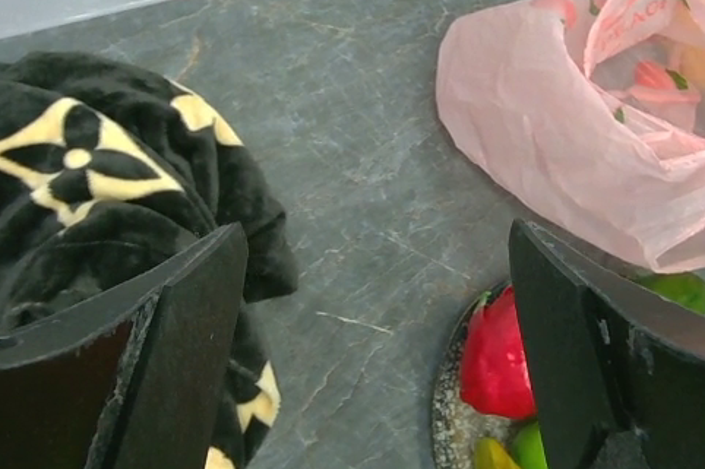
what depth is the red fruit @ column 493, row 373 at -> Roughly 0.411 meters.
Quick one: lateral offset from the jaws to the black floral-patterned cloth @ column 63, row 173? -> It's 0.238 meters left.
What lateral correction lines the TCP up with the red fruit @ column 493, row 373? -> Looks like 0.082 meters right.
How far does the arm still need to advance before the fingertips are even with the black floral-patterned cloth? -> I'd say 0.187 meters.
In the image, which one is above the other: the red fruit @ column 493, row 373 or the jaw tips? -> The jaw tips appear above the red fruit @ column 493, row 373 in the image.
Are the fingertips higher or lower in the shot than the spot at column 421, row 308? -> The fingertips are higher in the shot.
